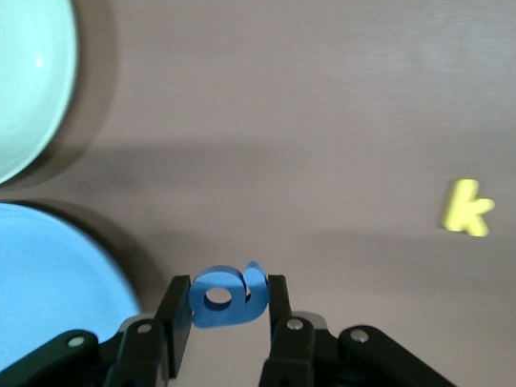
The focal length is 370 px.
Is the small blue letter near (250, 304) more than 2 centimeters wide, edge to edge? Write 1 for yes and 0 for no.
1
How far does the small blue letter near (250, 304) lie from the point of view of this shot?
146 millimeters.
